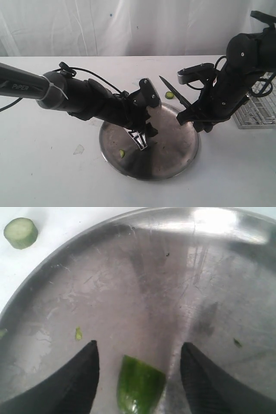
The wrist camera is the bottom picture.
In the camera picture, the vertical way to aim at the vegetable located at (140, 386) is down.
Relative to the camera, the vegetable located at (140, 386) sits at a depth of thirteen centimetres.
